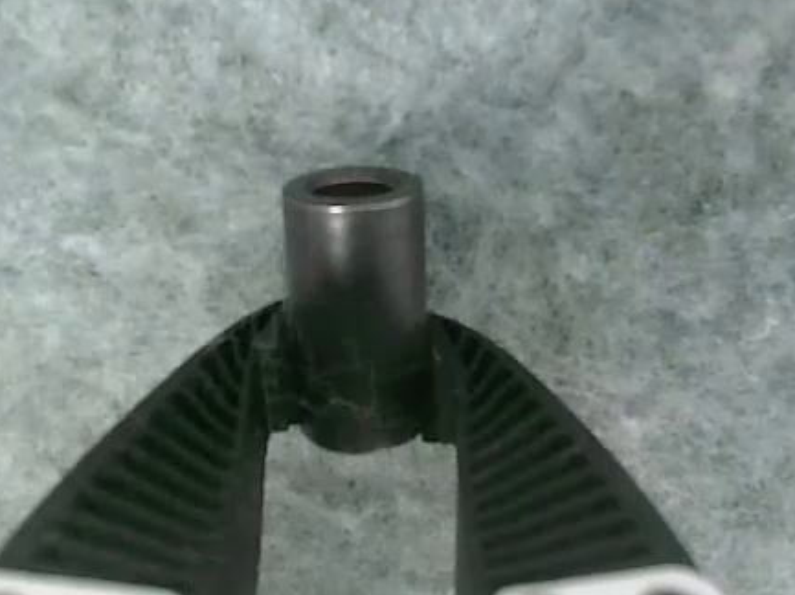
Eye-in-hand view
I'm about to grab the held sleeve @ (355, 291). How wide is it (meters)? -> 0.019
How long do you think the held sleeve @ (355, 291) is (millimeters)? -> 38
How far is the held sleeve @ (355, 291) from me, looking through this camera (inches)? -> 4.1
